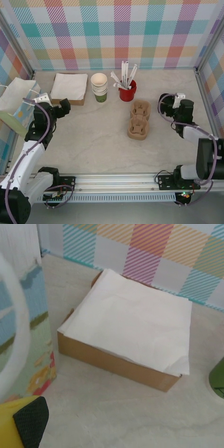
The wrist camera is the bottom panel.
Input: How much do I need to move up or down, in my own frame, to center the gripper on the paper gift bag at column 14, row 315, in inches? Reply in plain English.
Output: Estimate: 0.9 in up.
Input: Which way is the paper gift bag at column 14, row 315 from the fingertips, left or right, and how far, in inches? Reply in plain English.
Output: I'd say 3.8 in left.
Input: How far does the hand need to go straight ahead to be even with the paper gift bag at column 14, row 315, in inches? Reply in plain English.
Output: Roughly 2.8 in.
